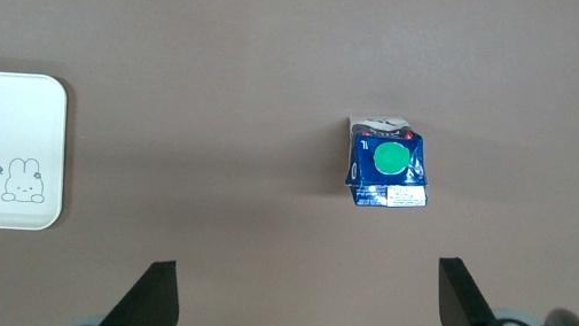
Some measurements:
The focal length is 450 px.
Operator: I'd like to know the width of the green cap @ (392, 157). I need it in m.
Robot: Just about 0.035 m.
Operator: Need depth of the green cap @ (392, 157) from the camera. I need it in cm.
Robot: That's 43.8 cm.
